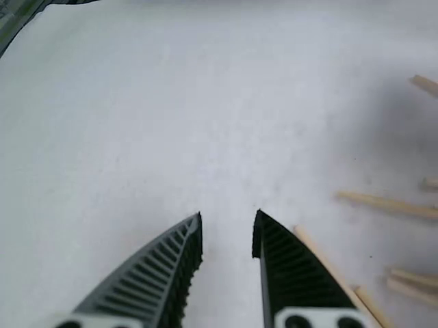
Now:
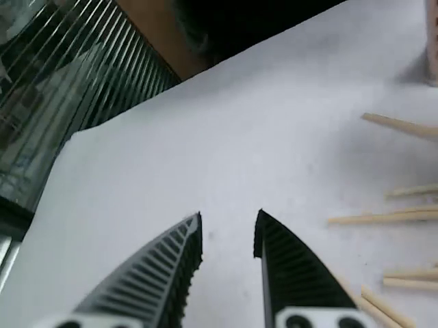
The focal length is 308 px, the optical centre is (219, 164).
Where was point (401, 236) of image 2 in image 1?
[421, 234]
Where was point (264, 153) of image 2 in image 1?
[277, 91]
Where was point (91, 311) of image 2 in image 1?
on the gripper
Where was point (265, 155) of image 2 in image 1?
[277, 94]
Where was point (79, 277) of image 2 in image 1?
[18, 175]
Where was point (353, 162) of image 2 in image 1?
[385, 132]
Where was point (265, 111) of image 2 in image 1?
[291, 39]
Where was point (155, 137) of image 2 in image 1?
[145, 36]
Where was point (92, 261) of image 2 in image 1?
[38, 162]
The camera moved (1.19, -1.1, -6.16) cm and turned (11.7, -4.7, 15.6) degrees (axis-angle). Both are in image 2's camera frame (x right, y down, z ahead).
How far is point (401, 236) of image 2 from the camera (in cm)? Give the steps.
In image 1: (421, 234)
Lens distortion: small
With the camera's turn undone = (421, 234) rotated by (-11.7, 4.7, -15.6) degrees = (493, 241)
Disparity in x = 493 − 401 = 92 px
Pixels from centre = 493 − 219 = 274 px
Depth = (focal length × move right − pixels from centre × move ahead) / disparity = (308 × 1.19 − 274 × (-6.16)) / 92 = (366.52 − (-1687.84)) / 92 = 2054.36 / 92 = 22.3 cm
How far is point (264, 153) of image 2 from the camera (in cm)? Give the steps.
In image 1: (277, 91)
Lens distortion: small
With the camera's turn undone = (277, 91) rotated by (-11.7, 4.7, -15.6) degrees = (288, 138)
Disparity in x = 288 − 264 = 24 px
Pixels from centre = 288 − 219 = 69 px
Depth = (focal length × move right − pixels from centre × move ahead) / disparity = (308 × 1.19 − 69 × (-6.16)) / 24 = (366.52 − (-425.04)) / 24 = 791.56 / 24 = 33.0 cm
